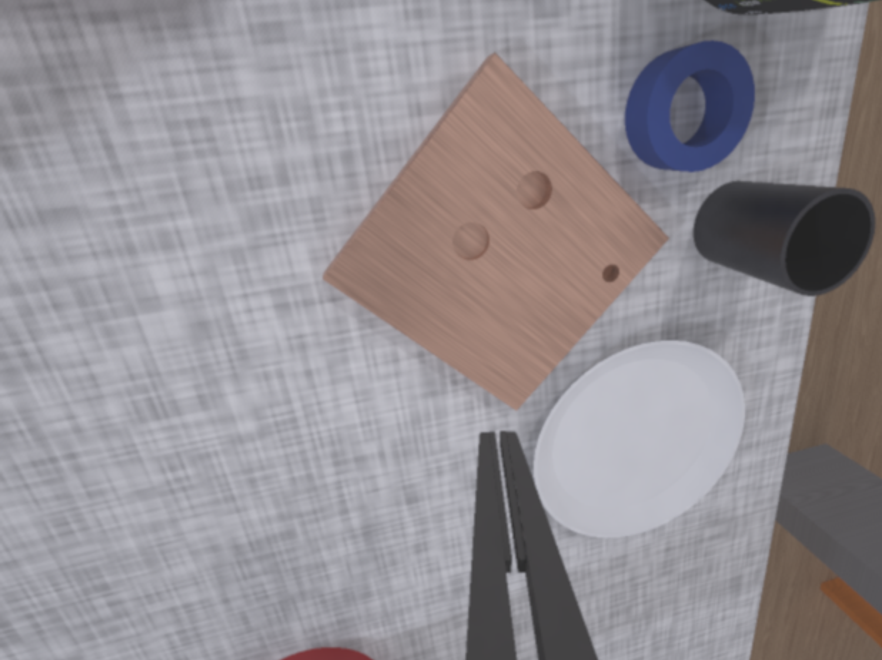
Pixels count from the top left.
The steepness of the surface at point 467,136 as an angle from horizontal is 0°.
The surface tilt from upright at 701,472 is 58°.
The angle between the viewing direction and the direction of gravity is 24°.
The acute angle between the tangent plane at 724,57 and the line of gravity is 90°.
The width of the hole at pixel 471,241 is 18 mm.
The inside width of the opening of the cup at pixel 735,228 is 43 mm.
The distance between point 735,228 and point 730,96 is 60 mm.
